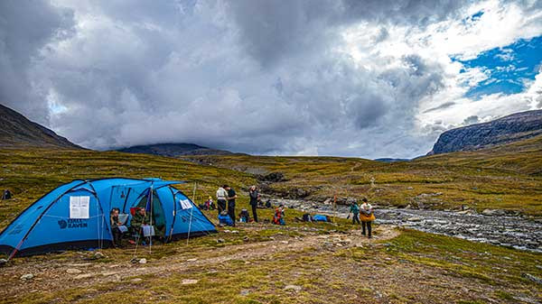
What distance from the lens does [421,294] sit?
1020 cm

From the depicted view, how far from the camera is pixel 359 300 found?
920cm

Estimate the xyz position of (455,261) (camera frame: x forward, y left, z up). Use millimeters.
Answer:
(16578, -10145, -6002)

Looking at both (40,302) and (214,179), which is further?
(214,179)

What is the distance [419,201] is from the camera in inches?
2062

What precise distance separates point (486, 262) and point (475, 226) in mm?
18996

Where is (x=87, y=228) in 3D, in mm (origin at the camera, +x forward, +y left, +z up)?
(16047, 9772, -4081)

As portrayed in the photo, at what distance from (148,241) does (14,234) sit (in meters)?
6.22

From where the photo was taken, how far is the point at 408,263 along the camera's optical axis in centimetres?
1461

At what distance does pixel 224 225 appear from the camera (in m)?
24.0

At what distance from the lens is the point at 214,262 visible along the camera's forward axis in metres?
13.3

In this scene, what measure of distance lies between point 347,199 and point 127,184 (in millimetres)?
45577

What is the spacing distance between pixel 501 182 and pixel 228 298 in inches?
3063

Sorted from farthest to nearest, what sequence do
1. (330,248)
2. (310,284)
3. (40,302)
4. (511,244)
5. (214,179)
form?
(214,179), (511,244), (330,248), (310,284), (40,302)

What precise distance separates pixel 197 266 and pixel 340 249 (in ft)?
27.2

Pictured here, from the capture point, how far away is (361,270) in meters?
12.9

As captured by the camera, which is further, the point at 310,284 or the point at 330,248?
the point at 330,248

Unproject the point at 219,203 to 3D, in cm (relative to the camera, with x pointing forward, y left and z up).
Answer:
(2614, 442, -446)

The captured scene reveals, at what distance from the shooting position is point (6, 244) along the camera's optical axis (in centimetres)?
1430

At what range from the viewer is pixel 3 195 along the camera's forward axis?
35.5m

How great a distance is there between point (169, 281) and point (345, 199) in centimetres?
4981

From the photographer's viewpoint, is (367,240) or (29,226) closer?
(29,226)

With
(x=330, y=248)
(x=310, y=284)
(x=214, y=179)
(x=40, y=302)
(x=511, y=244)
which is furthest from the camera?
(x=214, y=179)
